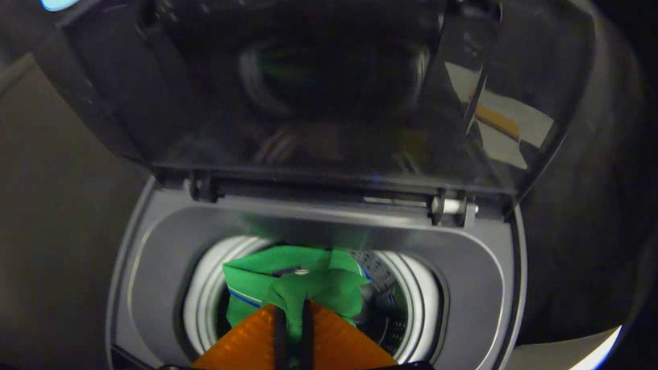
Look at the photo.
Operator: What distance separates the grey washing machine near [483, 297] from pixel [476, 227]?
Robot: 67 mm
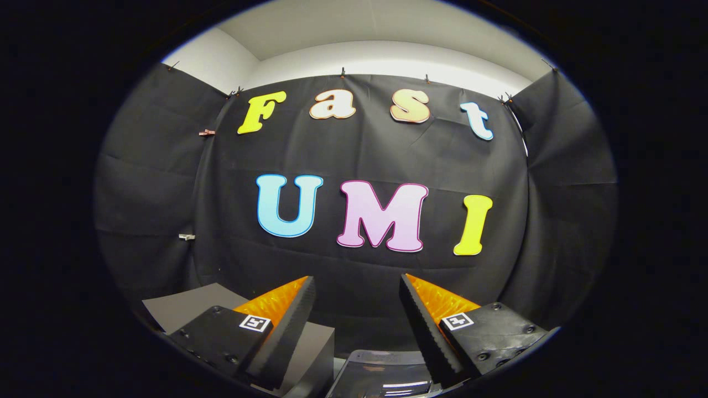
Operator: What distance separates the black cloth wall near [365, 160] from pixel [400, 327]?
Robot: 665 mm
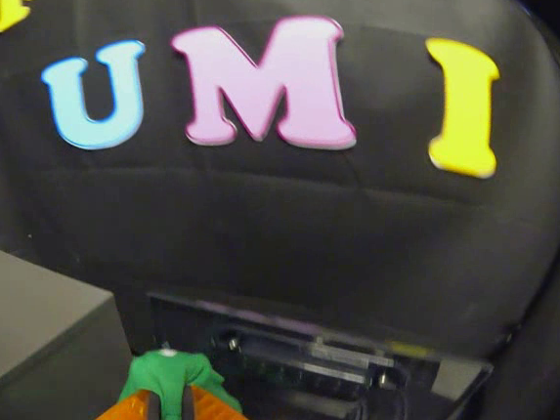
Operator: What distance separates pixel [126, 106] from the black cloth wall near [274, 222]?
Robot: 462 mm
